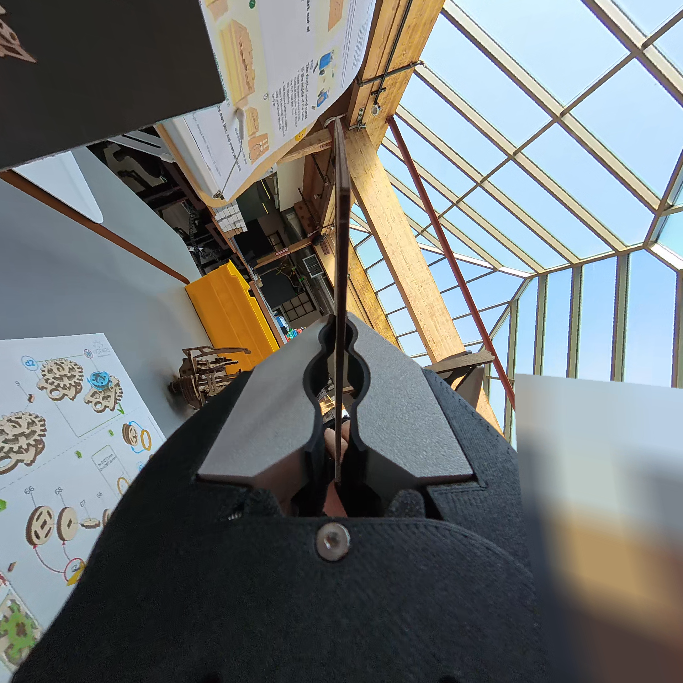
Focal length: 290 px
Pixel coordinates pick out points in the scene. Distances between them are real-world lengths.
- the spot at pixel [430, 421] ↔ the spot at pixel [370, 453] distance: 0.02 m.
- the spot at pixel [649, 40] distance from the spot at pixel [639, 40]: 0.08 m.
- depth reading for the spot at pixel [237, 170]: 0.38 m.
